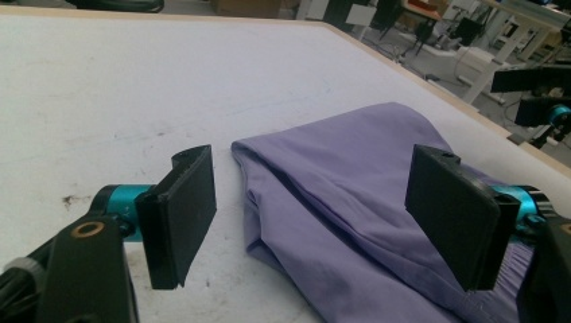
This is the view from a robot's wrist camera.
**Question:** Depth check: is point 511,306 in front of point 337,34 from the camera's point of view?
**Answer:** Yes

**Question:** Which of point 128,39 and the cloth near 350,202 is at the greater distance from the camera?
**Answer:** I'd go with point 128,39.

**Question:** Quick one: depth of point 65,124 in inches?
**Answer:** I'd estimate 8 inches.

